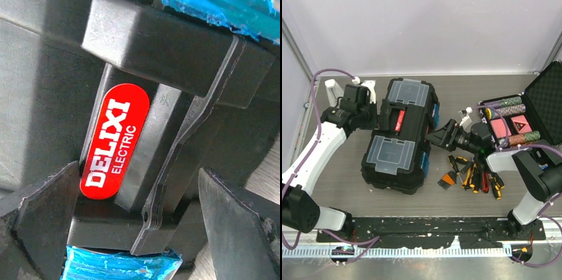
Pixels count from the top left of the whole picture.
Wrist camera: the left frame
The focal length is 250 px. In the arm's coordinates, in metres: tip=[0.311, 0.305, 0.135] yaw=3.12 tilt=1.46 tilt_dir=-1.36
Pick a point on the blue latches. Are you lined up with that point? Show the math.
Blue latches: pixel (257, 14)
Spot straight below the gripper: (138, 169)
Gap right in the picture ≈ 0.086 m
Gap up in the picture ≈ 0.043 m
Picture right, in the arm's axes = (cos(yaw), sin(yaw)) = (cos(3.12), sin(3.12)) = (-1.000, 0.022)
Picture up, in the arm's axes = (-sin(yaw), cos(yaw)) = (-0.022, -1.000)
Move = gap right · picture right + gap up · picture up = 0.086 · (-1.000, 0.022) + 0.043 · (-0.022, -1.000) = (-0.087, -0.041) m
Target = tip + move = (0.311, 0.305) + (-0.087, -0.041) = (0.224, 0.264) m
Distance to move = √((-0.087)² + (-0.041)²) = 0.096 m
Lined up (within 0.02 m)? 0.096 ≥ 0.02, so no
